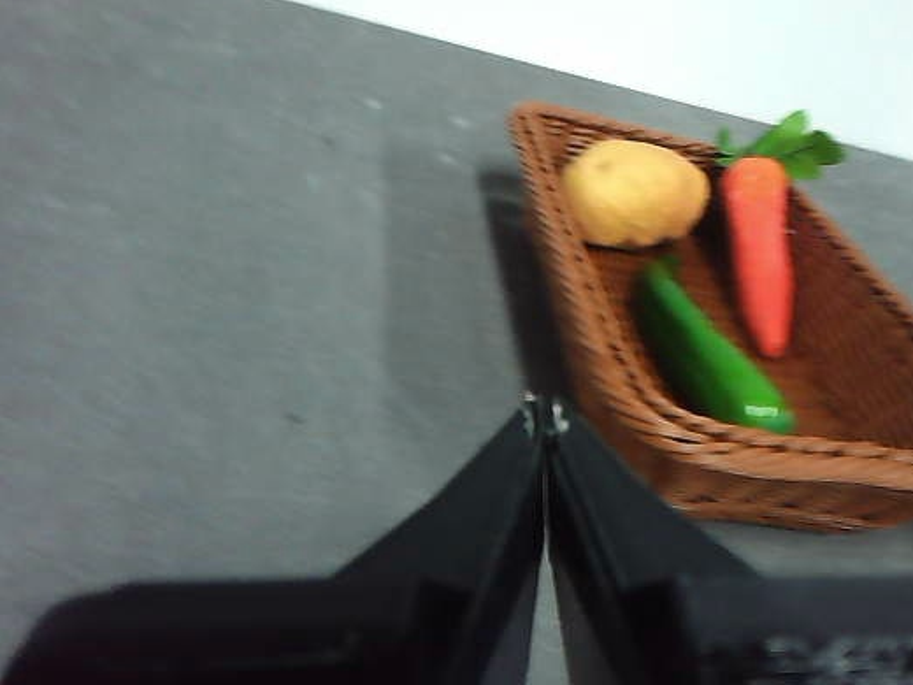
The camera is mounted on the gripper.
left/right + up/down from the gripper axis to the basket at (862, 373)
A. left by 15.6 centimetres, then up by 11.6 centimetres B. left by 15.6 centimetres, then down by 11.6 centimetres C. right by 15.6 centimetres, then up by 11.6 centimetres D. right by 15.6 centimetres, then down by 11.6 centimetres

D

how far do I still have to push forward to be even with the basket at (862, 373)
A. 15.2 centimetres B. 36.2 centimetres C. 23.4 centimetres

C

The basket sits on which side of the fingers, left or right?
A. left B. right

B

